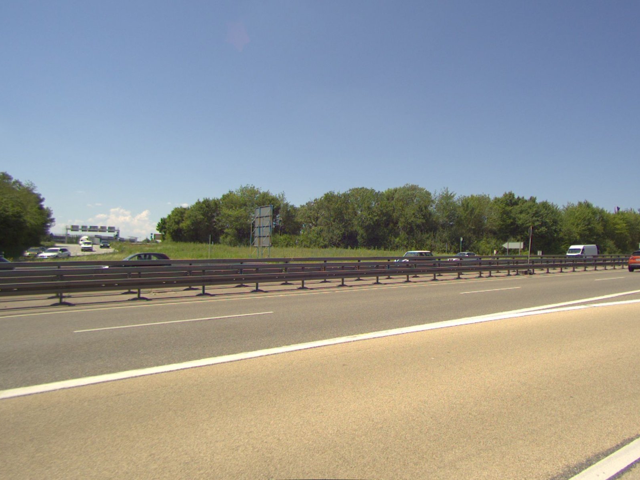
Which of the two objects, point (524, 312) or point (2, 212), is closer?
point (524, 312)

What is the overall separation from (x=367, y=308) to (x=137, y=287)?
7.48 metres

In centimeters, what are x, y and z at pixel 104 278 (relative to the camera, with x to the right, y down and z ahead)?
(-621, 106, 1146)

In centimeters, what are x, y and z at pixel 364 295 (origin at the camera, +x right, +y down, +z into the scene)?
(132, 157, 1167)

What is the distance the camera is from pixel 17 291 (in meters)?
10.4

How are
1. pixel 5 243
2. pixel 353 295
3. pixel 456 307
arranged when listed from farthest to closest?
pixel 5 243, pixel 353 295, pixel 456 307

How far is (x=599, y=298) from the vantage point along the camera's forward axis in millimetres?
10037

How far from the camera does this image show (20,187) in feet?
234

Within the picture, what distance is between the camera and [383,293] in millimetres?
12096

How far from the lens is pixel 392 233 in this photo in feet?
260

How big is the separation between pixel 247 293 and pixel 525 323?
8.48m

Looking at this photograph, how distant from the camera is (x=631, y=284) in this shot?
44.5ft

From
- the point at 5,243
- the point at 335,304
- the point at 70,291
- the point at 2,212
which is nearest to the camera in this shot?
the point at 335,304

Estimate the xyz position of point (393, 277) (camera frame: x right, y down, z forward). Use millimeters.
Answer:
(3523, 1699, 18892)

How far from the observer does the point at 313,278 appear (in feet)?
57.1

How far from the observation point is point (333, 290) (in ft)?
43.9

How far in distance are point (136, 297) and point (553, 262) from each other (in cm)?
2662

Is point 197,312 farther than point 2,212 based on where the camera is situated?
No

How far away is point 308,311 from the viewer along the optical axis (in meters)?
8.55

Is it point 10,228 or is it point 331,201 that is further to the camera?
point 331,201

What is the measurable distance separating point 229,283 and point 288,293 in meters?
3.60

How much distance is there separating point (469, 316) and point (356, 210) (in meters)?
71.4

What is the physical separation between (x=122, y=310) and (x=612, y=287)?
14.6 meters
